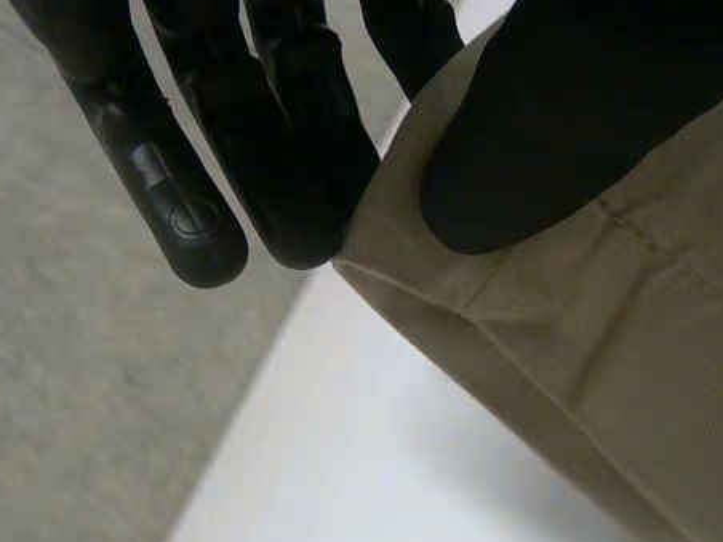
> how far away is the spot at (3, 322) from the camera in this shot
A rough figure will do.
Looks like 0.50 meters.
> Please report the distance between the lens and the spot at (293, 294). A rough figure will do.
Estimated at 0.60 meters.
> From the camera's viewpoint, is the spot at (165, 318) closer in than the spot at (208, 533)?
no
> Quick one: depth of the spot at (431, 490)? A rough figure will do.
Somewhere near 0.27 meters.
